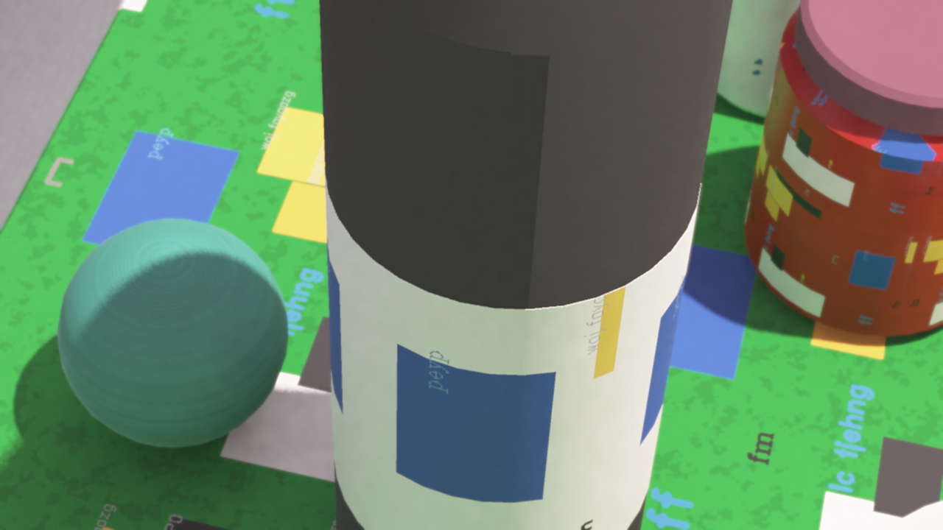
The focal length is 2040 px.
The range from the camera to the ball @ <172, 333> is 56.2 centimetres.
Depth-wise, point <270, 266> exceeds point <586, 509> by 13.7 centimetres.
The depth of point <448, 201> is 42.5 centimetres.
